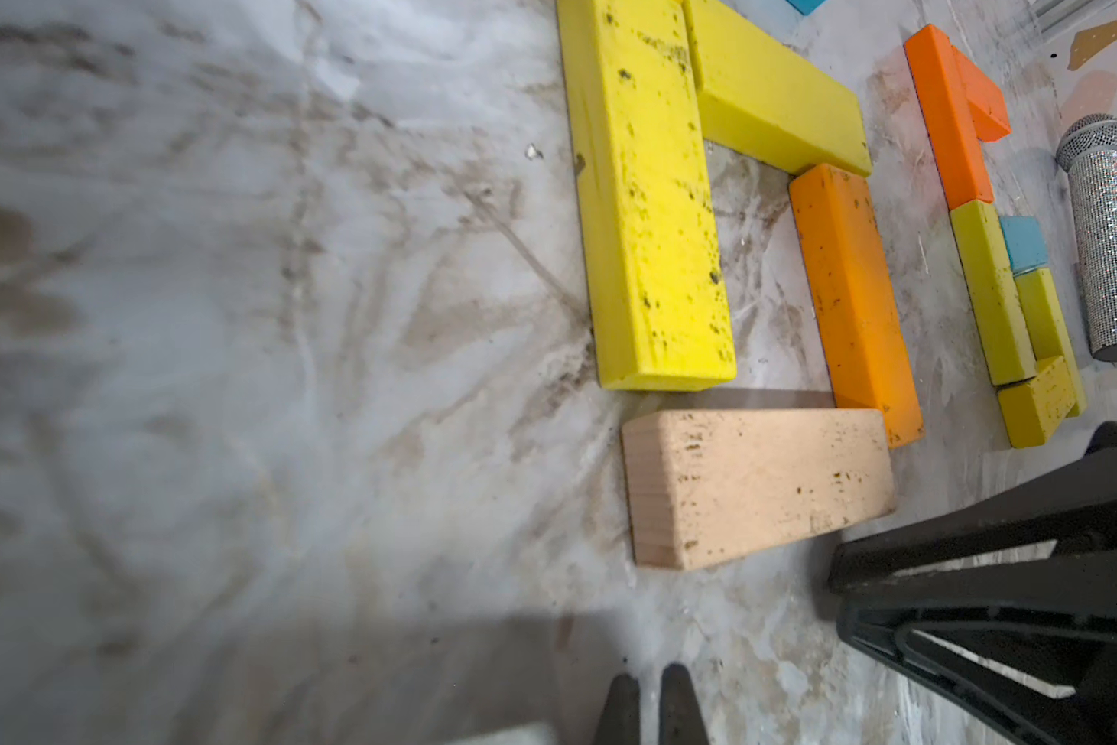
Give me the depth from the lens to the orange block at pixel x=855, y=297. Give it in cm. 16.2
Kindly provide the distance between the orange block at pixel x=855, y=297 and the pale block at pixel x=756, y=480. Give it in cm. 8.1
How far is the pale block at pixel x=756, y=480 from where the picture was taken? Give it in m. 0.113
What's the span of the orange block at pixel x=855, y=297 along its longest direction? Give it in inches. 3.0
